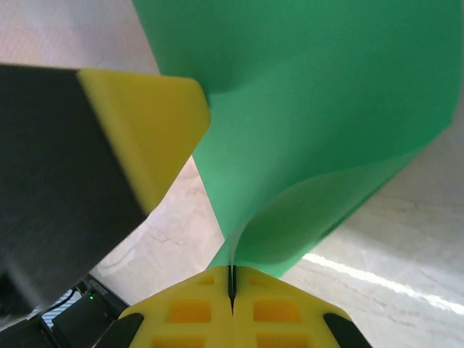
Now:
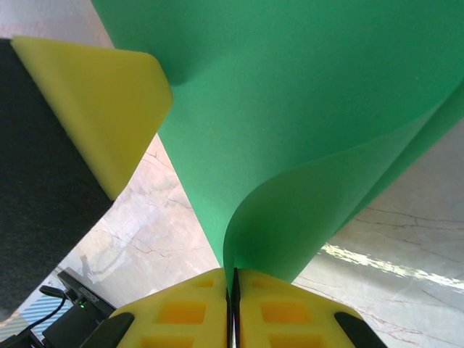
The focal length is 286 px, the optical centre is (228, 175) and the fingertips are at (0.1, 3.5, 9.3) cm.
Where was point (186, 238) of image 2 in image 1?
[203, 226]
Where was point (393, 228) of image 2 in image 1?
[395, 212]
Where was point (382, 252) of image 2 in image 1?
[385, 235]
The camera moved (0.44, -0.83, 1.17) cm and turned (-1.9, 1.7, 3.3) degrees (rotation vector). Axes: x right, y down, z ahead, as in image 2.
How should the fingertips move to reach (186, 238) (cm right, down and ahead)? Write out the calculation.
In image 1: (203, 226)
Lens distortion: small
Without the rotation = (203, 226) rotated by (1.9, -1.7, -3.3) degrees = (197, 218)
Shift in y = 218 - 238 = -20 px
Pixels from centre = 218 - 175 = 43 px
Depth = (focal length × move down - pixels from centre × move ahead) / shift = (286 × (-0.83) - 43 × 1.17) / (-20) = (-237.38 - 50.31) / (-20) = -287.69 / (-20) = 14.4 cm
Right of the camera = (x - centre x) × depth / focal length = (186 - 228) × 14.4 / 286 = -2.1 cm
Down from the camera = (y - centre y) × depth / focal length = (238 - 175) × 14.4 / 286 = 3.2 cm
From the fingertips = (right, down, depth) - fingertips = (-2.1, 3.2, 14.4) - (0.1, 3.5, 9.3) = (-2.2, -0.3, 5.1) cm
Between the fingers? no
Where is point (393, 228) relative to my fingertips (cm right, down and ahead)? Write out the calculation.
In image 1: (395, 212)
Lens distortion: small
Without the rotation = (395, 212) rotated by (1.9, -1.7, -3.3) degrees = (385, 193)
Shift in y = 193 - 228 = -35 px
Pixels from centre = 193 - 175 = 18 px
Depth = (focal length × move down - pixels from centre × move ahead) / shift = (286 × (-0.83) - 18 × 1.17) / (-35) = (-237.38 - 21.06) / (-35) = -258.44 / (-35) = 7.4 cm
Right of the camera = (x - centre x) × depth / focal length = (393 - 228) × 7.4 / 286 = 4.3 cm
Down from the camera = (y - centre y) × depth / focal length = (228 - 175) × 7.4 / 286 = 1.4 cm
From the fingertips = (right, down, depth) - fingertips = (4.3, 1.4, 7.4) - (0.1, 3.5, 9.3) = (4.2, -2.1, -1.9) cm
Between the fingers? no
